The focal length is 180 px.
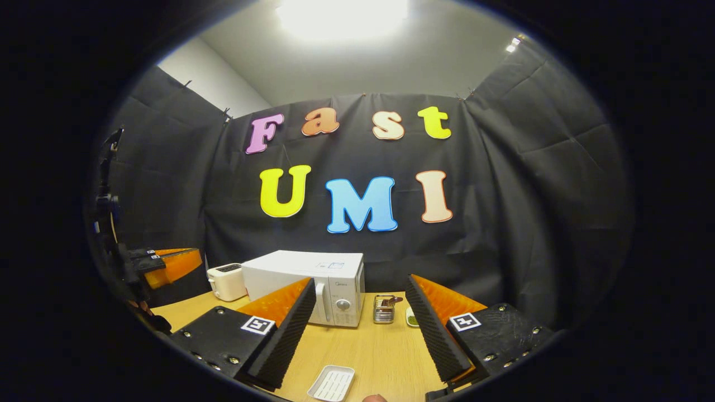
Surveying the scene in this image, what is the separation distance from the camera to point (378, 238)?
0.856 meters

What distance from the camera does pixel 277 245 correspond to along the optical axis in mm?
880

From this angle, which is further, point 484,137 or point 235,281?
point 484,137

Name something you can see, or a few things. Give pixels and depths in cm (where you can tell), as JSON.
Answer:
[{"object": "tabletop", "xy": [380, 351]}, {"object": "closed microwave", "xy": [304, 265], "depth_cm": 57.0}, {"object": "small white tray", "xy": [332, 383]}]

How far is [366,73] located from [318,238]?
2.421m

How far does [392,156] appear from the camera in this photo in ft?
2.999

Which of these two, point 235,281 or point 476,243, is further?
point 476,243

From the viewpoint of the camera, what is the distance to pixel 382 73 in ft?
5.880

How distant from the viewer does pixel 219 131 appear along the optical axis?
98.5 centimetres

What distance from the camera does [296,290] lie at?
12.1 centimetres

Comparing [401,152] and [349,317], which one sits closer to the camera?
[349,317]

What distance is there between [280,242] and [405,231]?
2.160 feet

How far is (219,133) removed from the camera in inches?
38.93

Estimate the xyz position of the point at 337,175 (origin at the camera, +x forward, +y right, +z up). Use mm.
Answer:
(917, -116, 173)

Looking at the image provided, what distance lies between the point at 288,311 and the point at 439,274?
897mm

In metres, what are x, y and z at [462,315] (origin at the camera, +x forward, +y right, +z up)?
(0.067, 0.056, -0.068)

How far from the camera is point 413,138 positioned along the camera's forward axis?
3.023ft

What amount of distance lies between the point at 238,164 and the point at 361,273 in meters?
1.057
